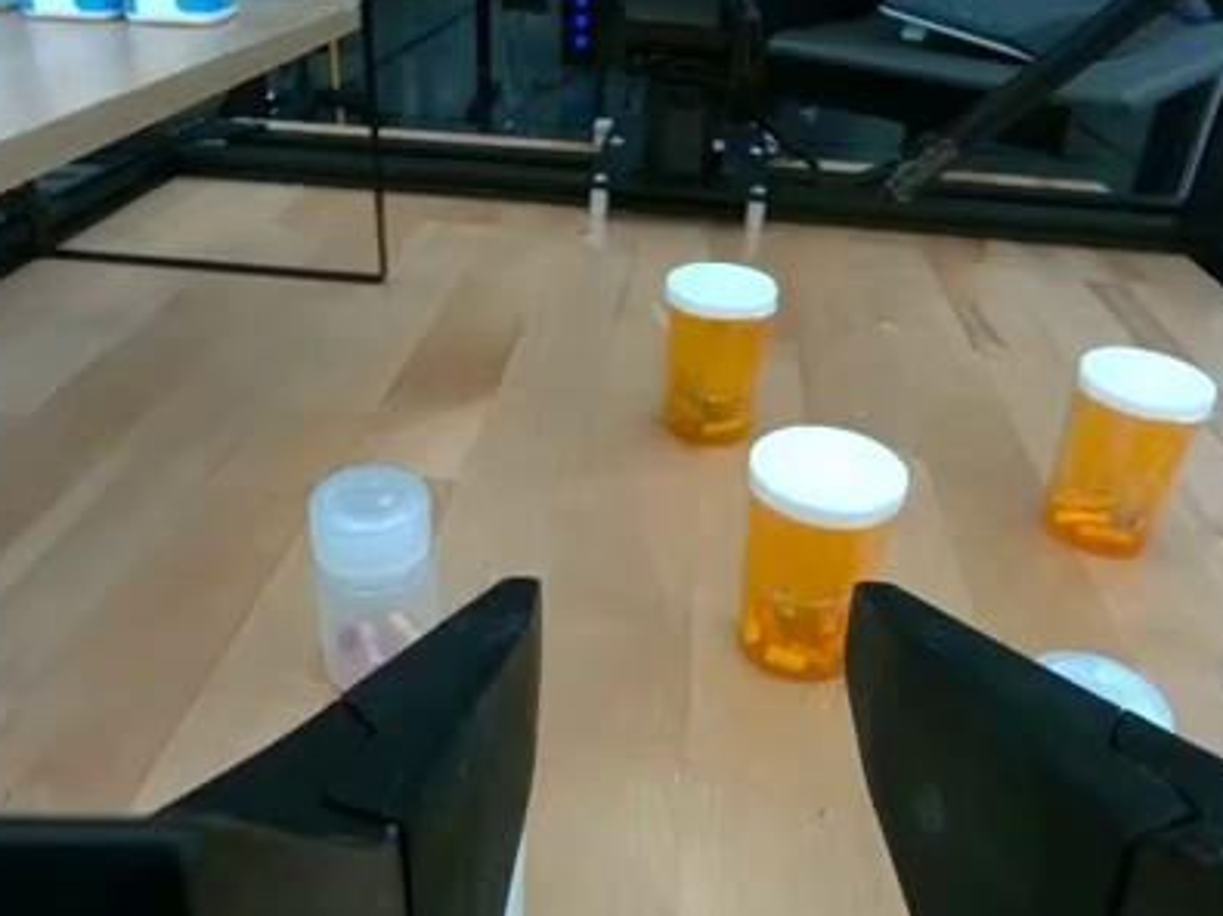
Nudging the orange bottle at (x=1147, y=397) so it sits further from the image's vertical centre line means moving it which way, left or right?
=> right
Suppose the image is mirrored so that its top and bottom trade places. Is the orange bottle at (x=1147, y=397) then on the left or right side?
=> right
